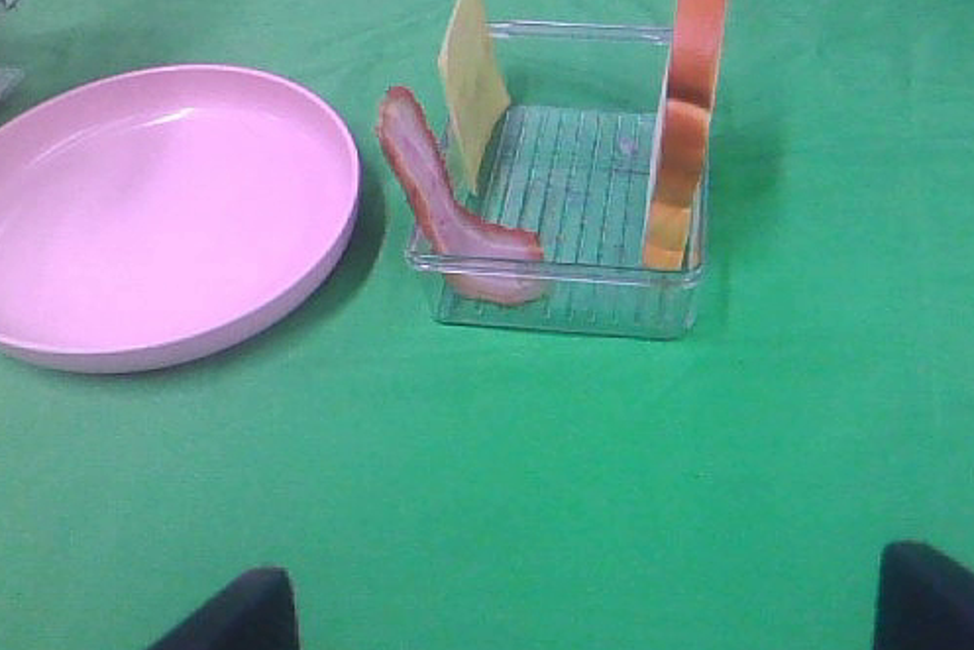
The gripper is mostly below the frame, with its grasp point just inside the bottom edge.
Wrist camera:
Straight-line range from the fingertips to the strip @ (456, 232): 13.8 inches.
